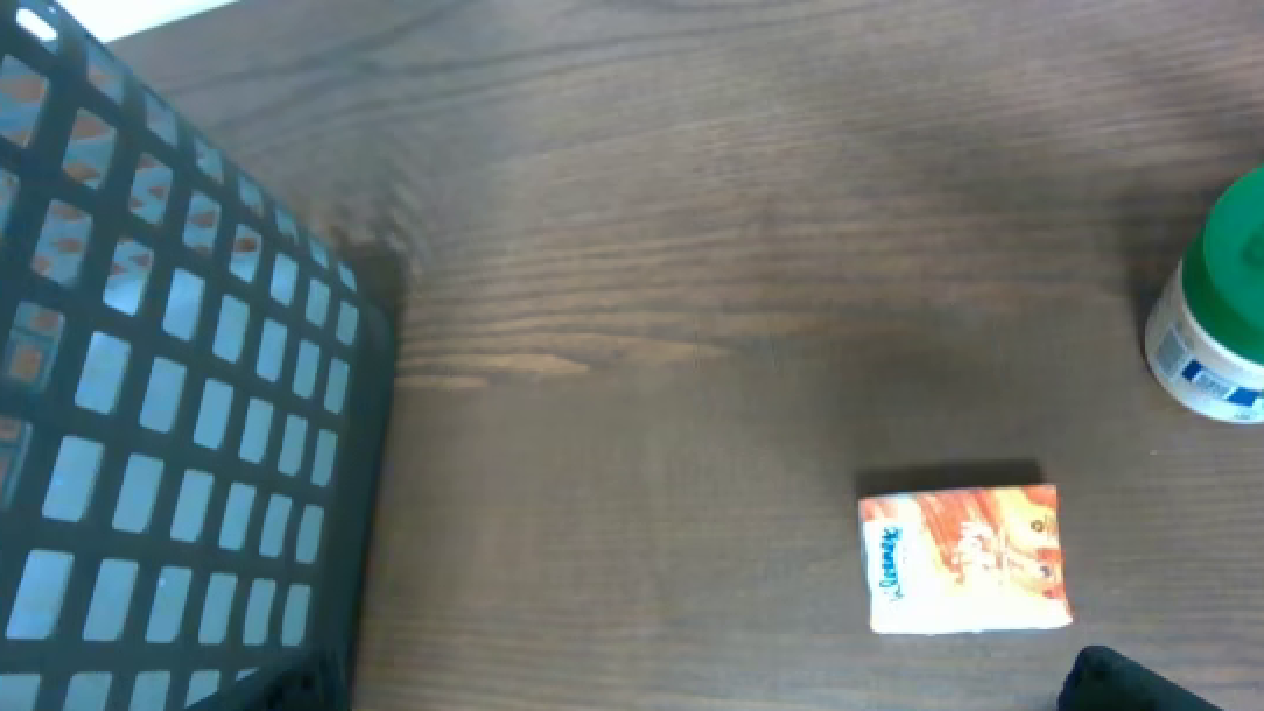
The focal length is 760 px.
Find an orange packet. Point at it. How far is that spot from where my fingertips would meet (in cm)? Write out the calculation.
Where the fingertips would meet: pixel (691, 689), depth ≈ 9.5 cm
Orange packet: pixel (964, 562), depth ≈ 27.9 cm
Ahead = object depth - fingertip depth = 27.9 - 9.5 = 18.4 cm
Right of the fingertips ≈ 9.9 cm
Down from the fingertips ≈ 1.9 cm
Total distance = sqrt(ahead^2 + right^2 + down^2) = sqrt(18.4^2 + 9.9^2 + 1.9^2) = 21.0 cm
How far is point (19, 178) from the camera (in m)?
0.226
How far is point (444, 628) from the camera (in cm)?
36.8
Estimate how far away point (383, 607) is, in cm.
38.1
